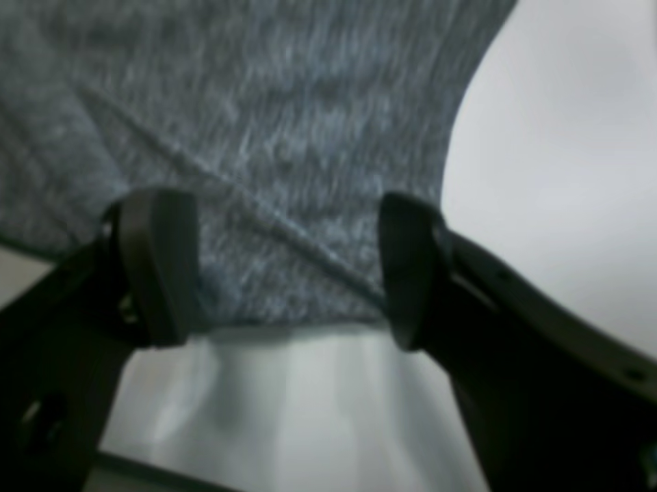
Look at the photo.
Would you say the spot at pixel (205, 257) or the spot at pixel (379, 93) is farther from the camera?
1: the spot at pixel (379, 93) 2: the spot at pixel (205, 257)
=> 1: the spot at pixel (379, 93)
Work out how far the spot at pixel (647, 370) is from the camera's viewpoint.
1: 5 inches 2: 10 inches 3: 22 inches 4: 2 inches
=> 4: 2 inches
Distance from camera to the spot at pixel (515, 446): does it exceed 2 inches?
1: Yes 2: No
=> 1: Yes
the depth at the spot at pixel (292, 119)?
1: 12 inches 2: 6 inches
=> 2: 6 inches
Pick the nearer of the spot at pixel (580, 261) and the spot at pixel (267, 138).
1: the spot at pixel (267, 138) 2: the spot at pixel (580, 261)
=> 1: the spot at pixel (267, 138)
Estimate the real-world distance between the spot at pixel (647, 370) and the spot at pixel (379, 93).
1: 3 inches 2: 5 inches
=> 2: 5 inches
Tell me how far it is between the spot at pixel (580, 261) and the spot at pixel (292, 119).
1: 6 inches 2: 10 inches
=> 1: 6 inches
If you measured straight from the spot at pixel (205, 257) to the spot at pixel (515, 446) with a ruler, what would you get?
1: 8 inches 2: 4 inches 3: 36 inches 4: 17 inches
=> 2: 4 inches
